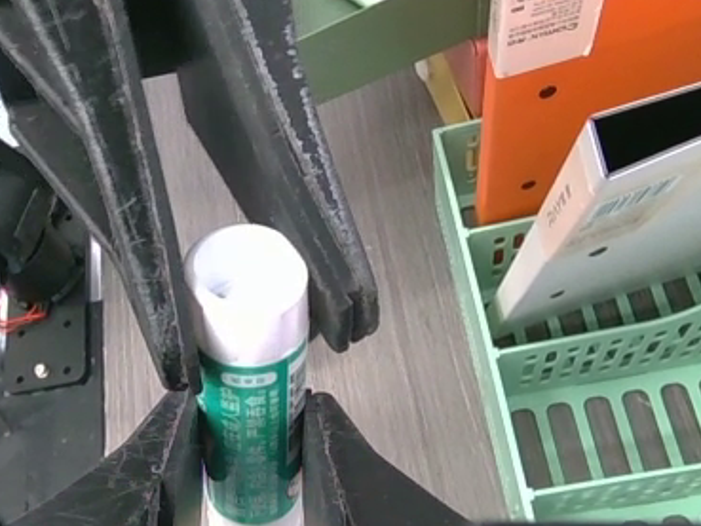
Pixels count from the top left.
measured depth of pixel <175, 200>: 62 centimeters
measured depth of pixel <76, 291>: 58 centimeters
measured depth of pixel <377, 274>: 56 centimeters
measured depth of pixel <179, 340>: 11 centimeters
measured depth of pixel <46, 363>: 55 centimeters
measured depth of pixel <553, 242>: 30 centimeters
